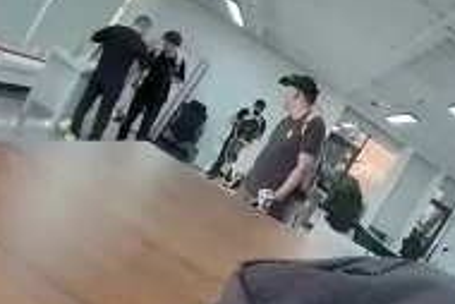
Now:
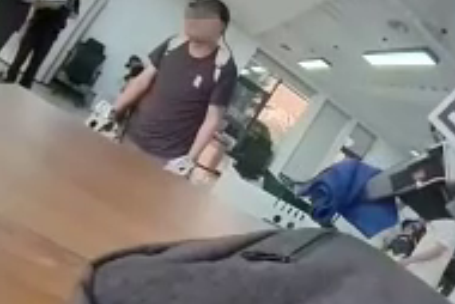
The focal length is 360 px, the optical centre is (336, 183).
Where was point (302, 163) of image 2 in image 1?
[392, 216]
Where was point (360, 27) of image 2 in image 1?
[444, 81]
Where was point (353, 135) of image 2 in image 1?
[442, 187]
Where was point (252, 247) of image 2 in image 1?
[349, 266]
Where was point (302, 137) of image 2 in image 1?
[392, 190]
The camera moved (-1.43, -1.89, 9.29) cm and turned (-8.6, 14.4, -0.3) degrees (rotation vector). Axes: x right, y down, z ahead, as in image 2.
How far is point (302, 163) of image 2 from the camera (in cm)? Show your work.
In image 1: (392, 216)
Lens distortion: small
Without the rotation = (392, 216) rotated by (8.6, -14.4, 0.3) degrees = (301, 162)
Disparity in x = 301 - 302 = -1 px, too small to triangulate
Depth ≈ 460.7 cm
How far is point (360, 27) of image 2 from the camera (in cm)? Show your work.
In image 1: (444, 81)
Lens distortion: too large to triangulate
Depth ≈ 379.7 cm
